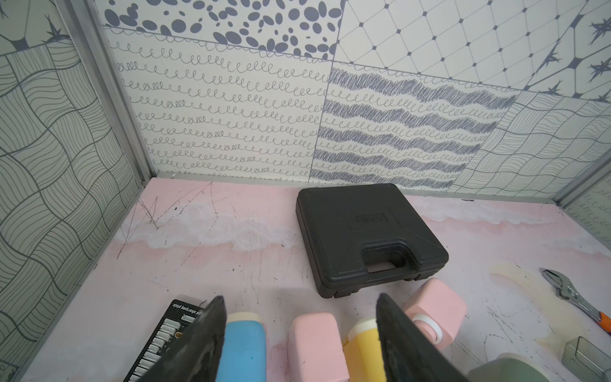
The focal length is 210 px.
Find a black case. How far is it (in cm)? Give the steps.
Position in the image: (361, 226)
Opposite edges: (361, 185), (383, 283)
Size in the image = sqrt((383 - 361)^2 + (283 - 185)^2) = 100 px
Physical size: about 18.6 cm
Depth = focal length * physical size / size in the image = 210 * 18.6 / 100 = 39.1 cm
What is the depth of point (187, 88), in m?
0.412
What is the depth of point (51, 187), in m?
0.304
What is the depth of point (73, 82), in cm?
33.4
